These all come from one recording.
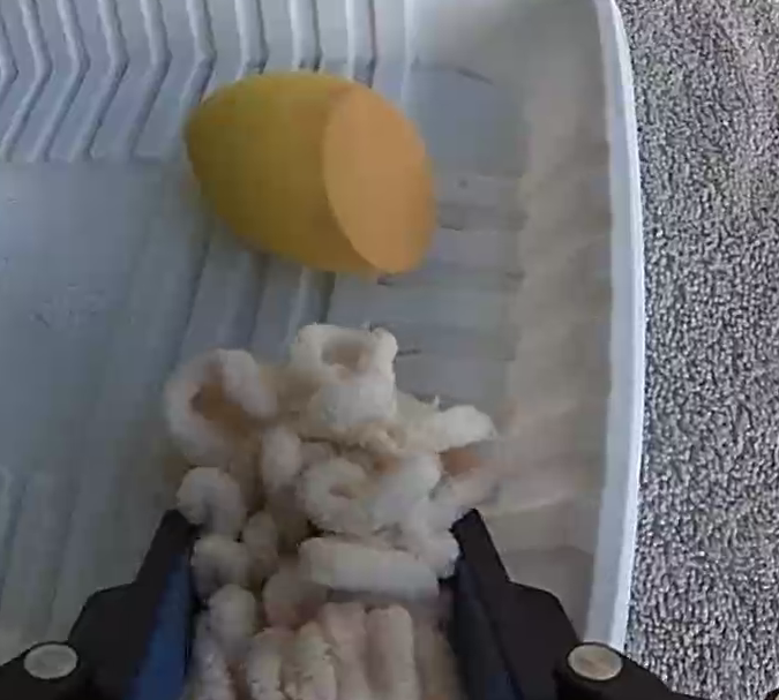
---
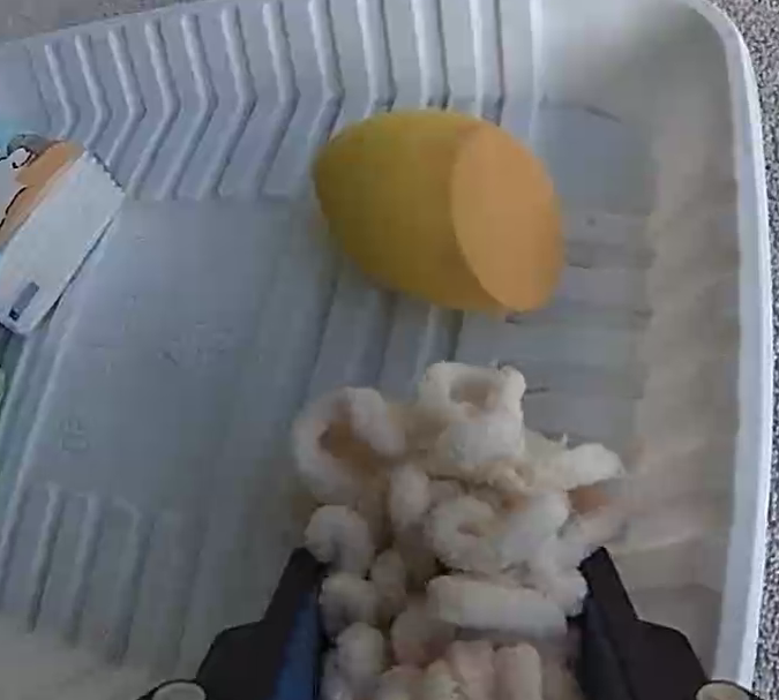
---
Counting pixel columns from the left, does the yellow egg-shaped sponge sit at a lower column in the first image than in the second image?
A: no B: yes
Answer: B: yes
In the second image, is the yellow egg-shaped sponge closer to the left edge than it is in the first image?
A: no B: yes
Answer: A: no
